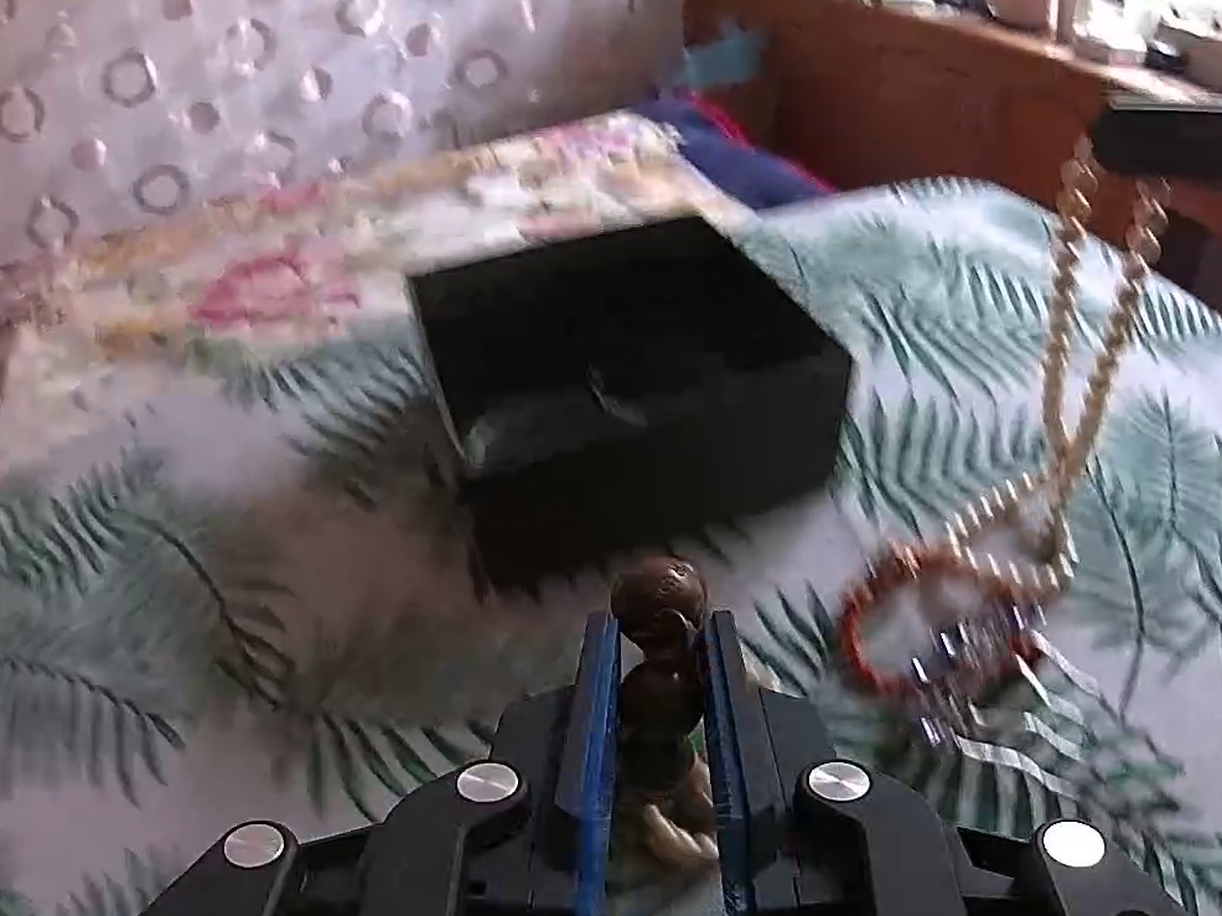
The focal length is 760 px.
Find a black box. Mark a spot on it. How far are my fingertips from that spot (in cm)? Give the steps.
Where the fingertips would meet: at (659, 644), depth: about 13.1 cm
Black box: at (632, 388), depth: about 30.9 cm
Forward = object depth - fingertip depth = 30.9 - 13.1 = 17.8 cm
Right of the fingertips: about -1.1 cm
Down from the fingertips: about -5.8 cm
Straight-line distance = sqrt(forward^2 + right^2 + down^2) = sqrt(17.8^2 + (-1.1)^2 + (-5.8)^2) = 18.8 cm
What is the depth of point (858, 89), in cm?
161.2
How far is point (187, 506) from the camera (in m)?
0.268
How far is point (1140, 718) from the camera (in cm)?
19.0
